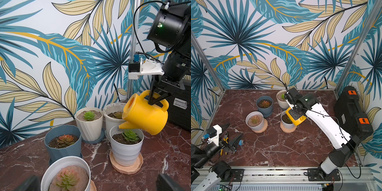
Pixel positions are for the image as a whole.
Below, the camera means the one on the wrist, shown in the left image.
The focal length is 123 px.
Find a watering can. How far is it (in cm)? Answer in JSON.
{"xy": [145, 116], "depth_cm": 38.9}
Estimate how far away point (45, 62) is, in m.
0.623
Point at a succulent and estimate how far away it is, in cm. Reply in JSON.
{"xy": [130, 135], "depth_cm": 48.1}
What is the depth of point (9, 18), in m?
0.492
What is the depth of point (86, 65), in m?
0.766
